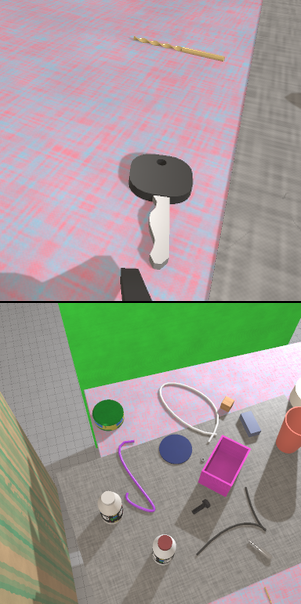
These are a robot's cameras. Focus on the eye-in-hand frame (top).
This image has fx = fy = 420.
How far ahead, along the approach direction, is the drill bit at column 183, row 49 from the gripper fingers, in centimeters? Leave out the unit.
15.6
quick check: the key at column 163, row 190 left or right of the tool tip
right
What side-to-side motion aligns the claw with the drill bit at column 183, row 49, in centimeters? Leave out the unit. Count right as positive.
+6.6
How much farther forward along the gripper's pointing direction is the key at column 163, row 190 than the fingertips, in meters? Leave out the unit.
0.034
